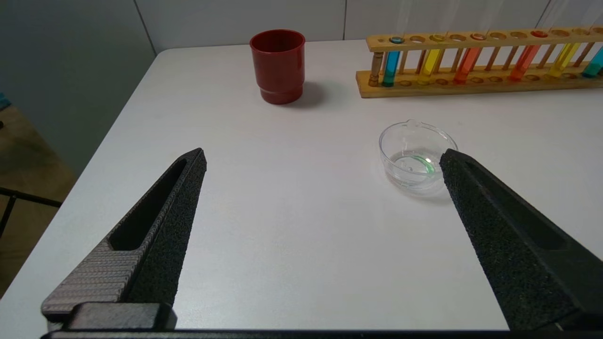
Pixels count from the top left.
From where the picture was taken, the spot at [464, 139] is about 41.7 cm away.
Along the camera's viewing axis, the spot at [47, 259] is 31.9 cm out.
The vector from the spot at [464, 139] to the spot at [224, 216] has a length of 33.4 cm.
Of the spot at [121, 295] and the spot at [224, 216], nearest the camera position is the spot at [121, 295].
The direct distance between the spot at [47, 259] and the spot at [195, 312] works out to 18.1 cm.
The z-distance from the camera to the spot at [390, 287] is 28.2 cm.
From the look of it, the spot at [304, 280] is 29.0 cm from the camera.
The distance from the spot at [304, 280] to the spot at [121, 295] is 24.2 cm.
